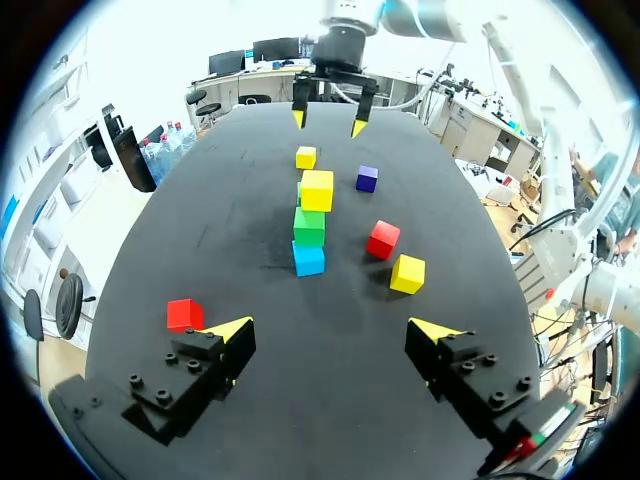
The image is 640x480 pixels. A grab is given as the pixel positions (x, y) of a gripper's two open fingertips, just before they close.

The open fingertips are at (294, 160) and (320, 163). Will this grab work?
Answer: Yes

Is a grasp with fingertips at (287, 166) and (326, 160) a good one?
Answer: Yes

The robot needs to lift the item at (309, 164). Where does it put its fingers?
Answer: [[291, 162], [321, 161]]

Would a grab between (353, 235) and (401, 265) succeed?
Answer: No

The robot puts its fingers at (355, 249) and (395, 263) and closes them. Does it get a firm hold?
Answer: No

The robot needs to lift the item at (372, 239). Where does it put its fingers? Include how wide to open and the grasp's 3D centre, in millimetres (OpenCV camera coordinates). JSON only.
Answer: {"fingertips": [[362, 235], [399, 252]], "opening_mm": 52, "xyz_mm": [65, 0, 259]}

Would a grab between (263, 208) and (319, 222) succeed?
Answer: No

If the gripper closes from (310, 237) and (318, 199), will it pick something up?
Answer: No

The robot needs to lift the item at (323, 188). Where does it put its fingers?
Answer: [[288, 214], [340, 219]]

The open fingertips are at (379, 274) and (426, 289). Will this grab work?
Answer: Yes

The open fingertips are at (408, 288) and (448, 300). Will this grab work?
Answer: No

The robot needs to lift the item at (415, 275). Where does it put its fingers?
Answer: [[383, 272], [424, 284]]

